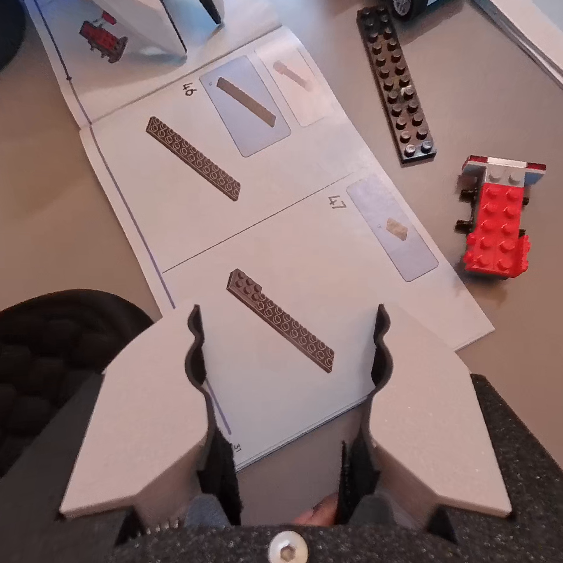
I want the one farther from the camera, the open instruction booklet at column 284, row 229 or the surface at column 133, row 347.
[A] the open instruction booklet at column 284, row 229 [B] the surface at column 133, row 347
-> A
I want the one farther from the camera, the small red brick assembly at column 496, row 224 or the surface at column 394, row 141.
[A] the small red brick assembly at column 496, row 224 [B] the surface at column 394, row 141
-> B
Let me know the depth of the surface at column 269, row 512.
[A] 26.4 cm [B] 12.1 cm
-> B
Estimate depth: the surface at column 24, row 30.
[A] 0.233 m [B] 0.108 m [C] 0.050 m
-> A
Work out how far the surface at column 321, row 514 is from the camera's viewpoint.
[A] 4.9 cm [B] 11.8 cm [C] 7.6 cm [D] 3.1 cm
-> B
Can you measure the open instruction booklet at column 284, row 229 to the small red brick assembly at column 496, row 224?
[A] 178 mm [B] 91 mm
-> B
